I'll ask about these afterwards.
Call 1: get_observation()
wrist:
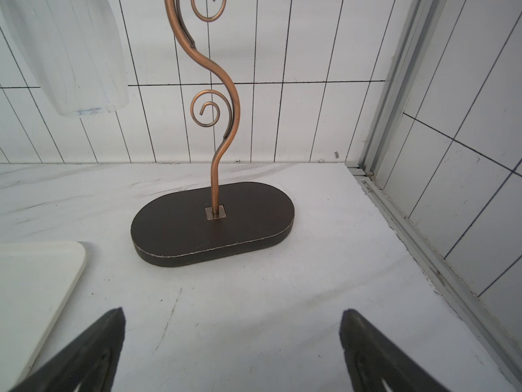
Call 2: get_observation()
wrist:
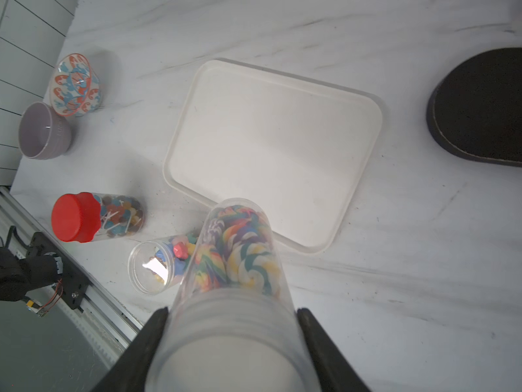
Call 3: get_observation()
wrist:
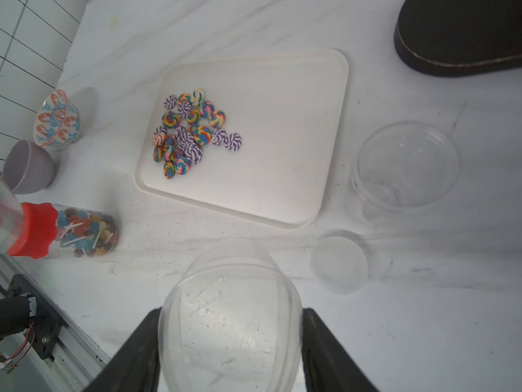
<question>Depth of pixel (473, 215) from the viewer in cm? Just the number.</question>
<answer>23</answer>
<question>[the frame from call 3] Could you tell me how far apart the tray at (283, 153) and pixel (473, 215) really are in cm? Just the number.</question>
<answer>19</answer>
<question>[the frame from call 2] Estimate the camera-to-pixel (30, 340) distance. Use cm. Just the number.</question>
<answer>45</answer>
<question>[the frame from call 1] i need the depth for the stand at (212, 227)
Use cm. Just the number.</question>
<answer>27</answer>
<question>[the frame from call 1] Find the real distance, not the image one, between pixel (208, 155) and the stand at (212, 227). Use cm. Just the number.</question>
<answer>22</answer>
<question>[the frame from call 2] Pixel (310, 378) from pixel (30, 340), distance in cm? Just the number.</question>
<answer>72</answer>
